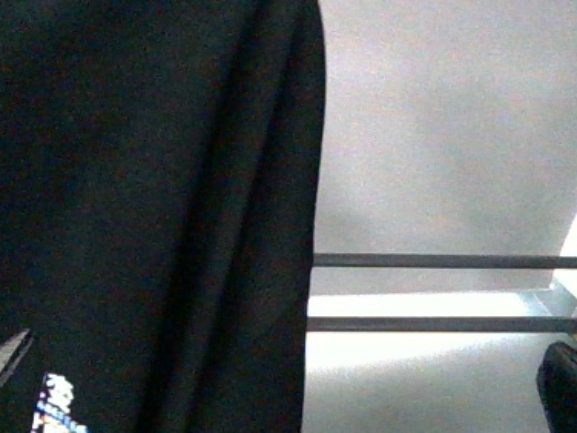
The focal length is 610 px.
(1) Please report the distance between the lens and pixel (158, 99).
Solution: 20.9 cm
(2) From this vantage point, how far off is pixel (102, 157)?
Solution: 20.9 cm
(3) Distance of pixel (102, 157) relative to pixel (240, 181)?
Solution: 5.0 cm
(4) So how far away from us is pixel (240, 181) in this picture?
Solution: 22.6 cm
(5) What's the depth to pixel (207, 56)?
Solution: 20.9 cm
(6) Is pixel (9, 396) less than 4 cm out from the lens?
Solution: no
